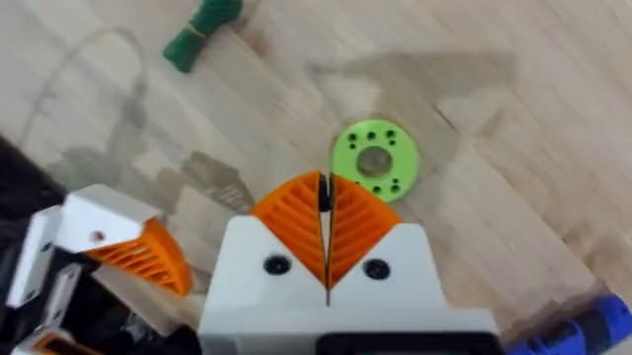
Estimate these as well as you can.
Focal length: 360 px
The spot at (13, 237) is 187 millimetres above the tabletop.
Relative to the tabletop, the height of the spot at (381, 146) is 20 millimetres.
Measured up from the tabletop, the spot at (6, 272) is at 194 millimetres.
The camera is 383 millimetres above the tabletop.
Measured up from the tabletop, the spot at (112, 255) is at 166 millimetres.
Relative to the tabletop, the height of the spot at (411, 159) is 20 millimetres.
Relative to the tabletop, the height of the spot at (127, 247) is 166 millimetres.
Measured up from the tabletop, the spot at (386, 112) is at 0 millimetres.
